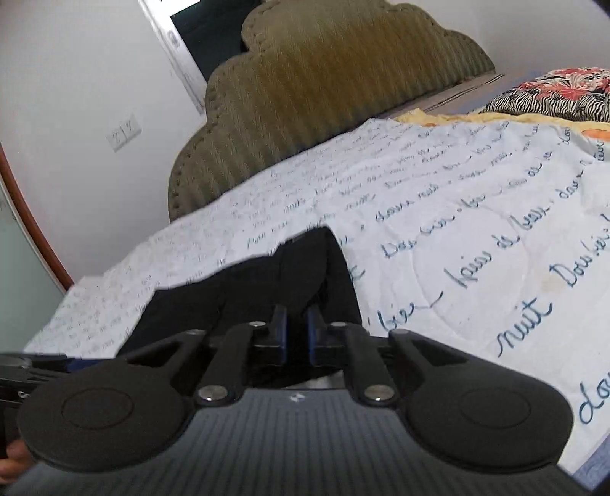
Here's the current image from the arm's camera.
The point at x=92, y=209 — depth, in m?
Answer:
Around 1.116 m.
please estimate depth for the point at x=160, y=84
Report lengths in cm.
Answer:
Around 102.5 cm.
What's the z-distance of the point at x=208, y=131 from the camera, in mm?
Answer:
Around 1104 mm.
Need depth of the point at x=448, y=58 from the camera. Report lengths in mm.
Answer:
Around 1181 mm.
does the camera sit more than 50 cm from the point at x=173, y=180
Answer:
Yep.
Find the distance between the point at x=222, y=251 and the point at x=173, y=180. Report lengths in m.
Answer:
Around 0.854 m.
